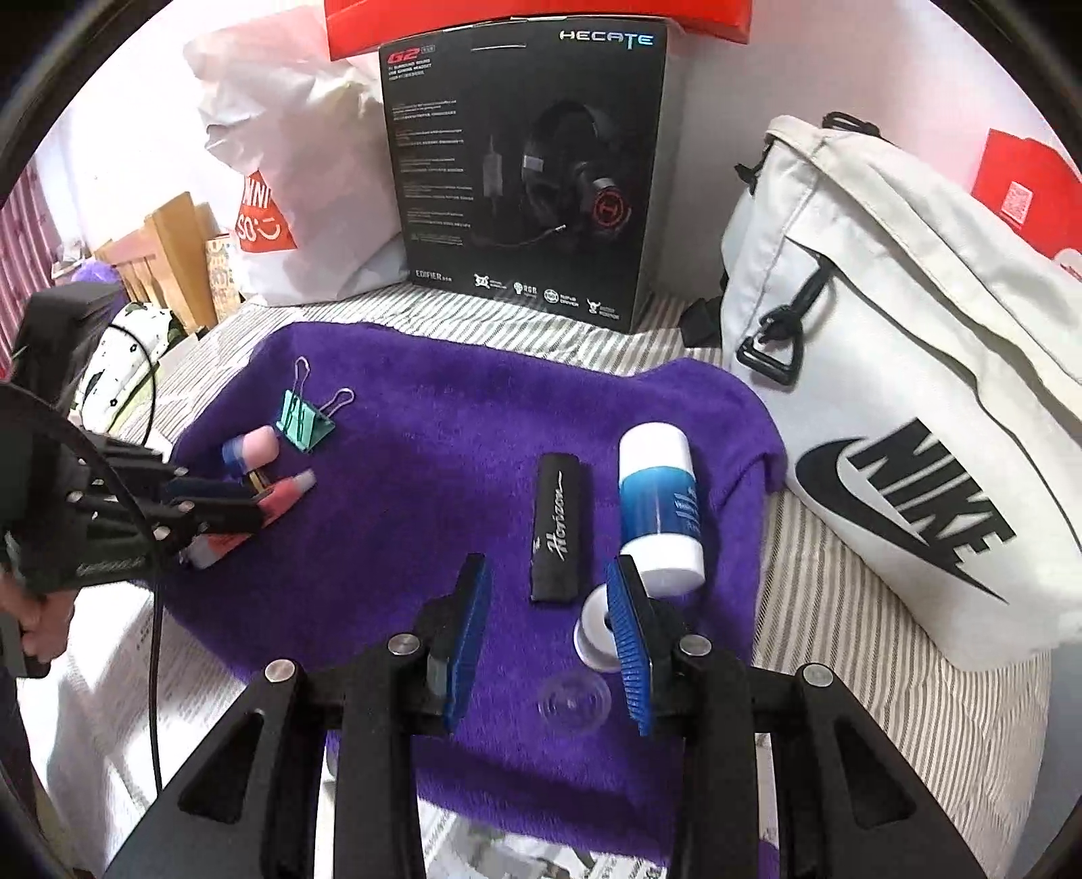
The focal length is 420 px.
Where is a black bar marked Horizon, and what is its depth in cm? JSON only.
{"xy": [558, 528], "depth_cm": 18.8}
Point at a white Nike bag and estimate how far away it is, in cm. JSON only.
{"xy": [900, 440], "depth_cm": 13.7}
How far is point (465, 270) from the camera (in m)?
0.320
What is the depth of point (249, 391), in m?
0.232
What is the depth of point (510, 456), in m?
0.225
